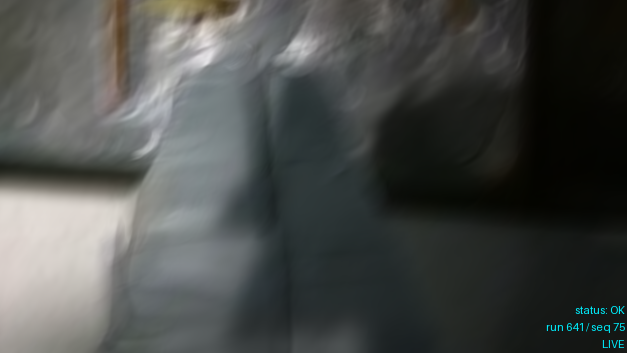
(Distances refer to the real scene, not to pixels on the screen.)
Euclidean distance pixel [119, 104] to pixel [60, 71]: 51 millimeters.
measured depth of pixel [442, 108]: 511 millimeters.
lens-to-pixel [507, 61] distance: 513 millimeters.
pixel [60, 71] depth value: 515 millimeters.
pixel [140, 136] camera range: 512 millimeters.
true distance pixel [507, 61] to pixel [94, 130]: 278 millimeters.
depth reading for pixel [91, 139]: 510 millimeters.
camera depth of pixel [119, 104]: 513 millimeters.
